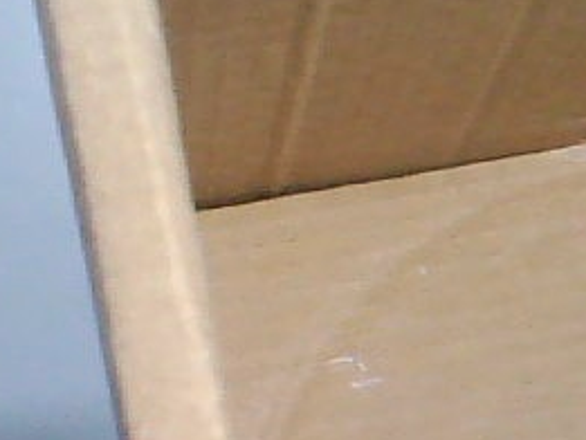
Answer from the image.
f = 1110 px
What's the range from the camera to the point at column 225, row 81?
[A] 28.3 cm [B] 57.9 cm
[A] 28.3 cm
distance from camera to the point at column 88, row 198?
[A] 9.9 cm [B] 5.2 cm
[A] 9.9 cm
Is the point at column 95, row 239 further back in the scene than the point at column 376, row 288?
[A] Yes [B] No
[B] No
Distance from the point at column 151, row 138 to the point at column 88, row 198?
0.9 cm
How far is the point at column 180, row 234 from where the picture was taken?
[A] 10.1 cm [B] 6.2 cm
[A] 10.1 cm
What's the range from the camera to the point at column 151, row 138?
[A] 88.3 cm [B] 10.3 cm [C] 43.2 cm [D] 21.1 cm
[B] 10.3 cm
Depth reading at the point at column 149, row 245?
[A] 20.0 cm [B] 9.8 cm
[B] 9.8 cm
